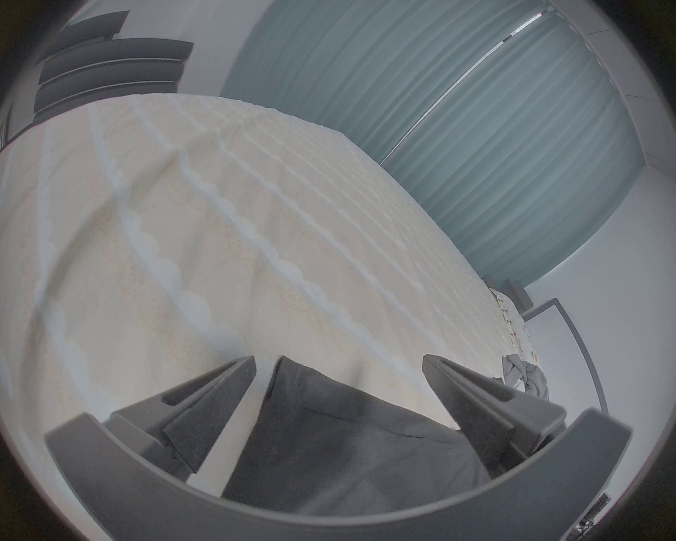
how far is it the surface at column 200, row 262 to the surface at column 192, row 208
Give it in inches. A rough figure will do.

Around 2in

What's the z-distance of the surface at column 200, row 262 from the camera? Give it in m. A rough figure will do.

Around 0.11m

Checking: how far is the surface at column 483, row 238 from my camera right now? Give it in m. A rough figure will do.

Around 1.18m

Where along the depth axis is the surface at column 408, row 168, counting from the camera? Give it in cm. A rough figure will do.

Around 111cm

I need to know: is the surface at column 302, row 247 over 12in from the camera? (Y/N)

N

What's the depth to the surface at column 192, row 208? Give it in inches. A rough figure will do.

Around 5in

